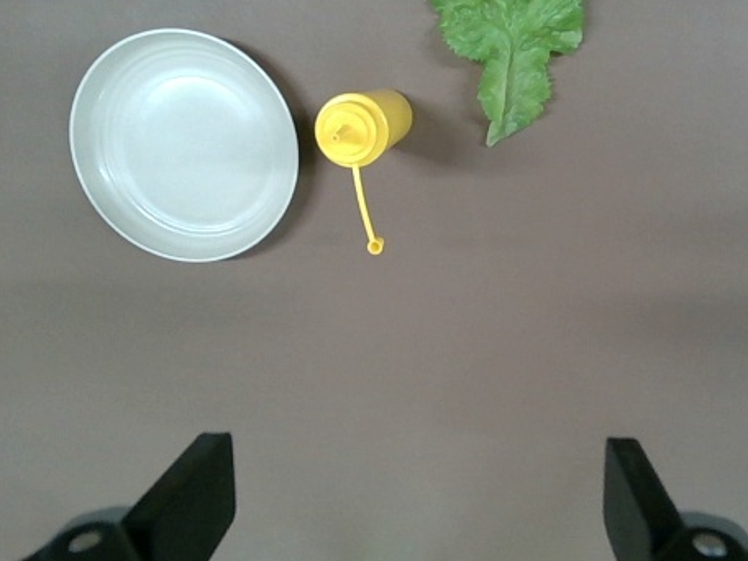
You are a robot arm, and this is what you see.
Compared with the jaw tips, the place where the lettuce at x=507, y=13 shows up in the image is higher.
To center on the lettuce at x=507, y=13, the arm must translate right.
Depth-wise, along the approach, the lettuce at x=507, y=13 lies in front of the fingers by 0.36 m.
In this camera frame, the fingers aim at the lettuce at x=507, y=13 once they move up.
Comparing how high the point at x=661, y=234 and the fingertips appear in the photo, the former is higher.
